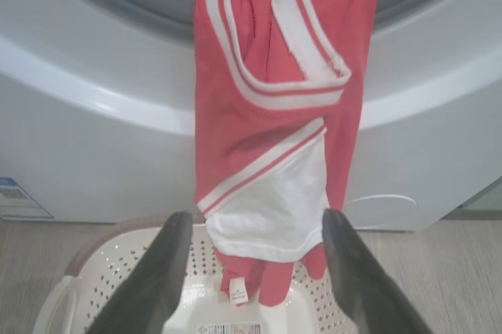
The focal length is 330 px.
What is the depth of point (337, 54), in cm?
19.7
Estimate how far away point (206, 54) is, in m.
0.21
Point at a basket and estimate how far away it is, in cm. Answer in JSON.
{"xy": [92, 283], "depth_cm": 34.9}
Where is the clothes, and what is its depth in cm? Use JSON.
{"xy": [268, 115], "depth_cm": 20.9}
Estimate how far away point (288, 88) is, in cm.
20.1
